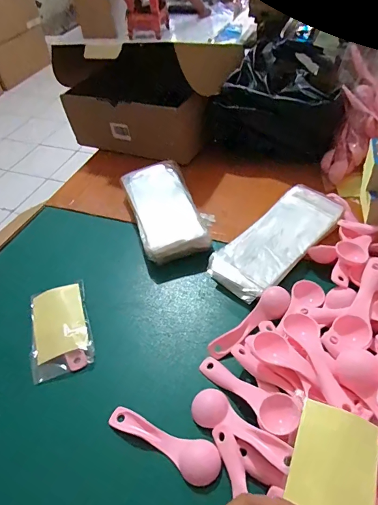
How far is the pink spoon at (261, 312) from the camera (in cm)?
40.7
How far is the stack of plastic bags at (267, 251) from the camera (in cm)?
48.4
